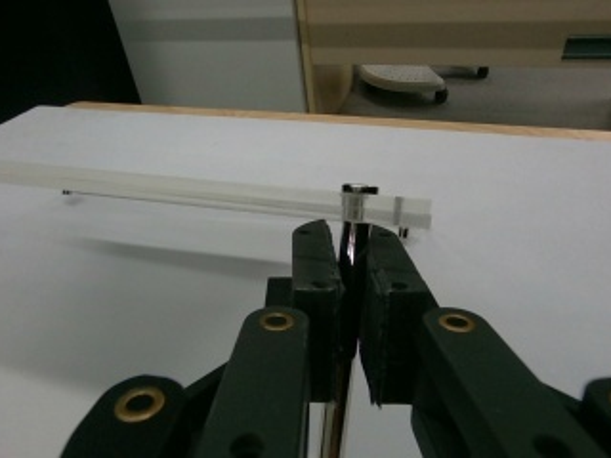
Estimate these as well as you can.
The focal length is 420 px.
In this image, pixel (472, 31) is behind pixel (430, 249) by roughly 35.5 in.
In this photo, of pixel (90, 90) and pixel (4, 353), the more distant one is pixel (90, 90).
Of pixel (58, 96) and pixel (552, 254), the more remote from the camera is pixel (58, 96).
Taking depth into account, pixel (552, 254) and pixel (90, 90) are 55.3 in apart.
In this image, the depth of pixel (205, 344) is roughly 9.6 in.
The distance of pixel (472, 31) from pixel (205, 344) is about 49.6 in.
